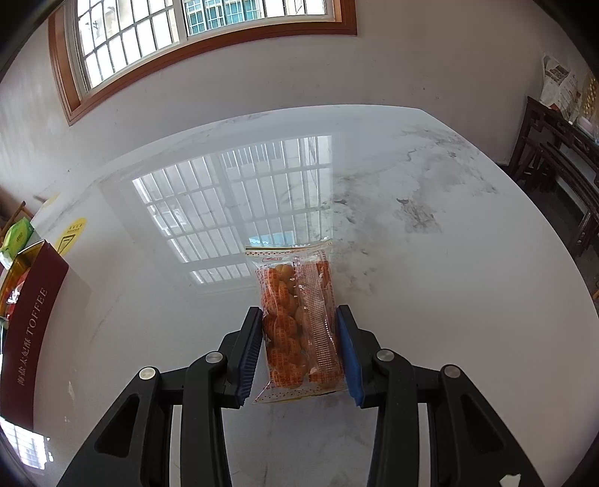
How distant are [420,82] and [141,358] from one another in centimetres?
137.1

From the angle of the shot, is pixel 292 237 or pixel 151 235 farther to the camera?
pixel 151 235

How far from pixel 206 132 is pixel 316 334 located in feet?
1.45

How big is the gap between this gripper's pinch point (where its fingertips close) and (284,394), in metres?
0.05

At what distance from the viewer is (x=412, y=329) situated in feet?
0.39

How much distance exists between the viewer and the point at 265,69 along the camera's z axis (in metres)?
0.74

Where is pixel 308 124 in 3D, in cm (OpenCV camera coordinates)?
(1.6, -21.4, 33.6)

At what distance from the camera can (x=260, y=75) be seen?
0.76 m

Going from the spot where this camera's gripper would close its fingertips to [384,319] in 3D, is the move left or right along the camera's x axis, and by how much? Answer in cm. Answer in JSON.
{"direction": "right", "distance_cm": 4.9}

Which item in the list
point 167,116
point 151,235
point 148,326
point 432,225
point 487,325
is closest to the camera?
point 487,325

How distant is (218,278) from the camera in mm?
154

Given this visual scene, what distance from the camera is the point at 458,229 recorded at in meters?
0.16

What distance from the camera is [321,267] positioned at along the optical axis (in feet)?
0.42

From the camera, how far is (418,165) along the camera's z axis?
0.762ft

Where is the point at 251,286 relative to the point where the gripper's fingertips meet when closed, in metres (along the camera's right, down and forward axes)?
(-0.032, -0.016, 0.019)

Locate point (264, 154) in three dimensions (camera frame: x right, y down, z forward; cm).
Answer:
(-4.3, -12.7, 27.1)

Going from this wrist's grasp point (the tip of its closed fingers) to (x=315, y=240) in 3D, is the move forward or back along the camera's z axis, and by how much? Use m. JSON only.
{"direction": "forward", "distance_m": 0.038}

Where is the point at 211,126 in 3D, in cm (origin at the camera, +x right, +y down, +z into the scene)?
(-18.5, -27.3, 40.9)

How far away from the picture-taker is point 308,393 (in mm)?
93

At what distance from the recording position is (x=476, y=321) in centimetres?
11.2

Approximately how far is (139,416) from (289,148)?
0.984ft

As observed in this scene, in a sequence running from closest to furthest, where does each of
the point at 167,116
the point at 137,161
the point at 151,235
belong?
1. the point at 151,235
2. the point at 137,161
3. the point at 167,116

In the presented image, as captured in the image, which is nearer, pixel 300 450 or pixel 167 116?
pixel 300 450

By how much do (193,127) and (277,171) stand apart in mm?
946

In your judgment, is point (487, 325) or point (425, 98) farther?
point (425, 98)

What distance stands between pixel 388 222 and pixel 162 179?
29.4cm

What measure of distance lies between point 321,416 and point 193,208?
211mm
